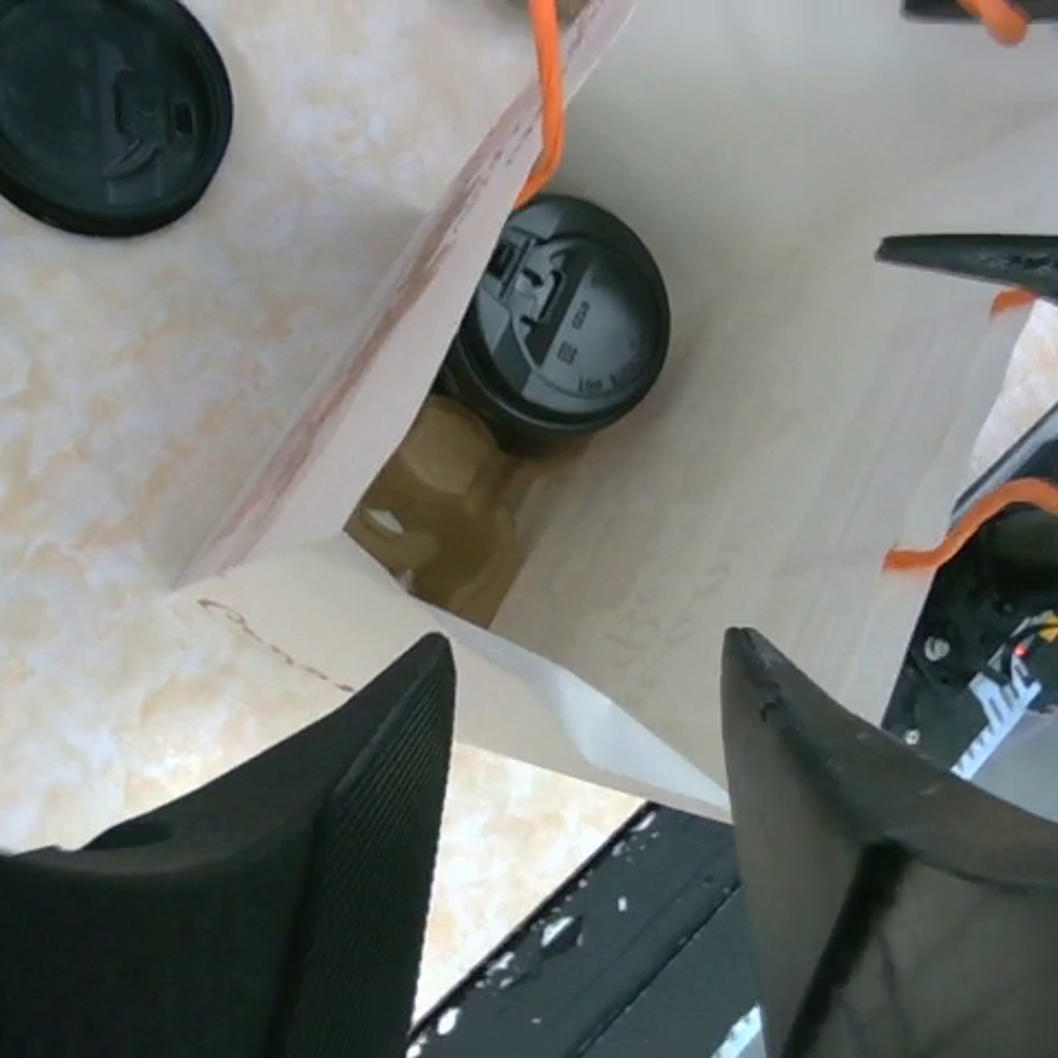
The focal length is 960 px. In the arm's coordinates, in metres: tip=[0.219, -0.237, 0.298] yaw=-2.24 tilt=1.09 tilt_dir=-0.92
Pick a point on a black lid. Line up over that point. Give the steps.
Black lid: pixel (87, 76)
Spot straight below the gripper: (532, 655)
Offset right in the picture ≈ -0.094 m
Offset up in the picture ≈ 0.214 m
Picture right, in the arm's axes = (cos(yaw), sin(yaw)) = (cos(-2.24), sin(-2.24)) = (-0.620, -0.784)
Picture up, in the arm's axes = (-sin(yaw), cos(yaw)) = (0.784, -0.620)
Move = offset right × picture right + offset up × picture up = -0.094 × (-0.620, -0.784) + 0.214 × (0.784, -0.620) = (0.226, -0.059) m
Goal = tip + move = (0.219, -0.237) + (0.226, -0.059) = (0.445, -0.296) m
Distance to move = √(0.226² + (-0.059)²) = 0.234 m
Lined up to begin with (within 0.02 m)? 0.234 ≥ 0.02, so no
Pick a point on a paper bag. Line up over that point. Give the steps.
Paper bag: pixel (796, 129)
Spot straight below the gripper: (532, 655)
Offset right in the picture ≈ 0.117 m
Offset up in the picture ≈ 0.171 m
Picture right, in the arm's axes = (cos(yaw), sin(yaw)) = (cos(-2.24), sin(-2.24)) = (-0.620, -0.784)
Picture up, in the arm's axes = (-sin(yaw), cos(yaw)) = (0.784, -0.620)
Move = offset right × picture right + offset up × picture up = 0.117 × (-0.620, -0.784) + 0.171 × (0.784, -0.620) = (0.062, -0.198) m
Goal = tip + move = (0.219, -0.237) + (0.062, -0.198) = (0.281, -0.435) m
Distance to move = √(0.062² + (-0.198)²) = 0.207 m
Lined up to begin with (within 0.02 m)? 0.207 ≥ 0.02, so no
